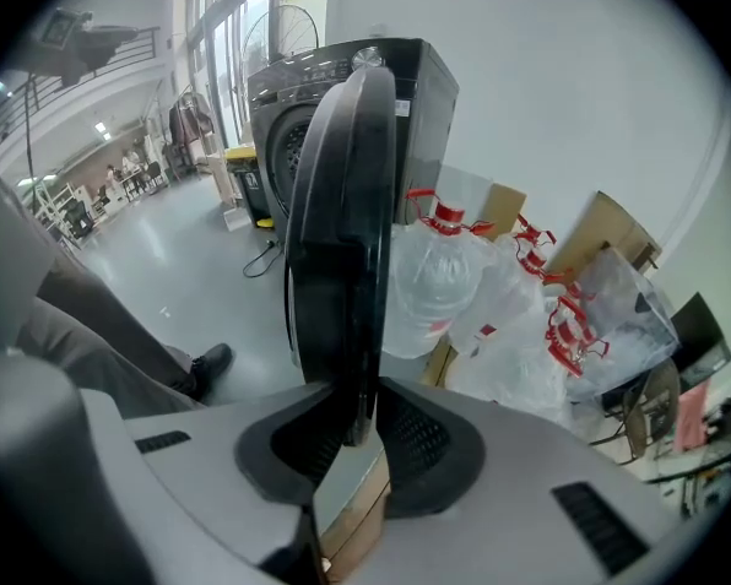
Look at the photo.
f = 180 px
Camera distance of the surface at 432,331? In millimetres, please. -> 538
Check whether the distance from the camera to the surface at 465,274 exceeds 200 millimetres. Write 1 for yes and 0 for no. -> 1
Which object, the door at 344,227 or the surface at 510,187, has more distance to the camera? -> surface at 510,187
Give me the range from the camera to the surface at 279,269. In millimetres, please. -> 953
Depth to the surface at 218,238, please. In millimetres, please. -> 1109
